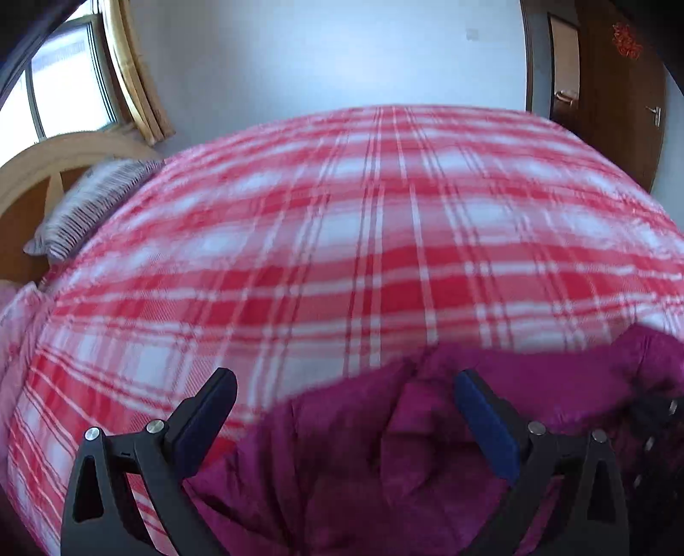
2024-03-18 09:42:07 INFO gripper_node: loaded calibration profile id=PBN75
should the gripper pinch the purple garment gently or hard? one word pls Gently
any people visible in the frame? No, there's nobody in view.
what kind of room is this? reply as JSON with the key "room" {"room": "bedroom"}
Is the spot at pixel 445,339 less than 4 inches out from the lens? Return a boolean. False
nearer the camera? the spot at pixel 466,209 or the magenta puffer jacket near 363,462 The magenta puffer jacket near 363,462.
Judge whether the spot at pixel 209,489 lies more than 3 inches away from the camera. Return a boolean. True
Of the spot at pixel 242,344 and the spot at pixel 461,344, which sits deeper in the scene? The spot at pixel 242,344.
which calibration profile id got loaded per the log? The loaded calibration profile id is PBN75.
